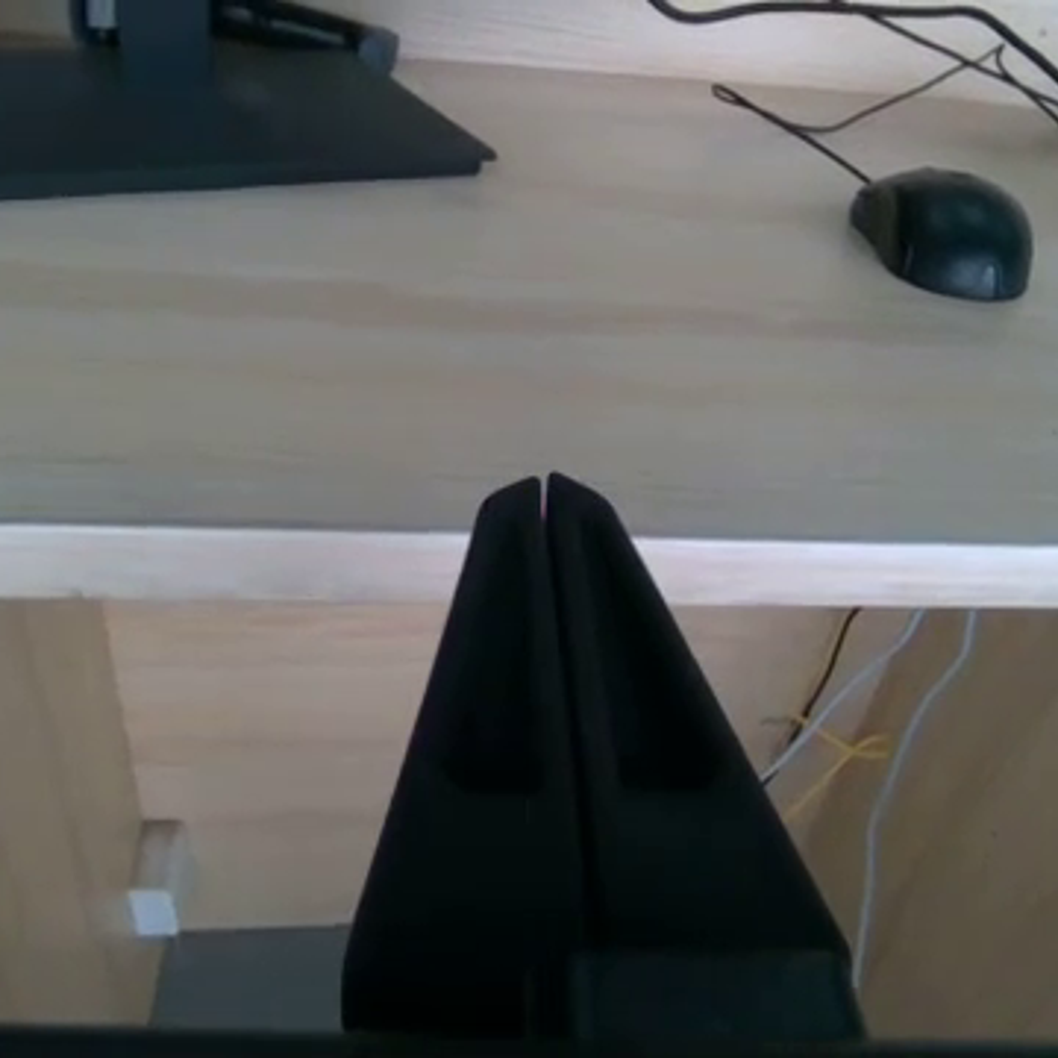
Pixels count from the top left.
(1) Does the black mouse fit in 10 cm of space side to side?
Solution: yes
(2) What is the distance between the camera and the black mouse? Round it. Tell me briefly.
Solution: Looks like 35 cm.
